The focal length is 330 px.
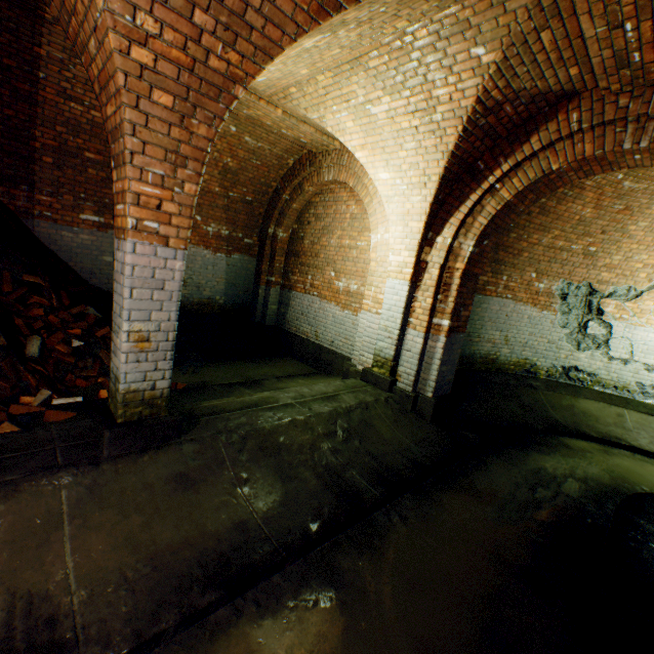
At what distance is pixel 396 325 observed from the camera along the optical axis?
18.1 ft

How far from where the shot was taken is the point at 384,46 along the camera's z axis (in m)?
3.61

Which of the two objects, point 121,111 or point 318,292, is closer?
point 121,111

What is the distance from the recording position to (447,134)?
4151 mm

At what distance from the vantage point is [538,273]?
23.4ft

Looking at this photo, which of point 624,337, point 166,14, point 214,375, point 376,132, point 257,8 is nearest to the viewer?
point 166,14

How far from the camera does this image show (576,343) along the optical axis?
746 cm

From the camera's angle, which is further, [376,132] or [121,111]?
[376,132]

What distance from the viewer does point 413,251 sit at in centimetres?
523

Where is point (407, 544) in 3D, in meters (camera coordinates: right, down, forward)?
(0.74, 2.00, 3.02)

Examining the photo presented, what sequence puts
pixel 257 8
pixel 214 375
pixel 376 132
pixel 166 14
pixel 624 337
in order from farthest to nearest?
pixel 624 337 > pixel 214 375 > pixel 376 132 > pixel 257 8 > pixel 166 14

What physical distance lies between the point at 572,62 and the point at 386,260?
3.24 meters

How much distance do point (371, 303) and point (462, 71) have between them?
3500mm

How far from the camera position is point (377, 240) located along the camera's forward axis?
20.0ft

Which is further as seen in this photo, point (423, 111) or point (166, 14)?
point (423, 111)

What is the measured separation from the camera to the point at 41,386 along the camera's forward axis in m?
4.27

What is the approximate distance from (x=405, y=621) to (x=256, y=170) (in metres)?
8.08

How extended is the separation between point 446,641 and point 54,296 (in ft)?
21.2

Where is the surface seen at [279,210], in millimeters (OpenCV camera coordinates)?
(-1206, -2952, 8311)

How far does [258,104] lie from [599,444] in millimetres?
8589

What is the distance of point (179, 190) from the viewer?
2.70 meters

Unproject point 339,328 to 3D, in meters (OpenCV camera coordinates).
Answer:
(0.29, 0.03, 7.26)

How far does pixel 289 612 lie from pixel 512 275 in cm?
704
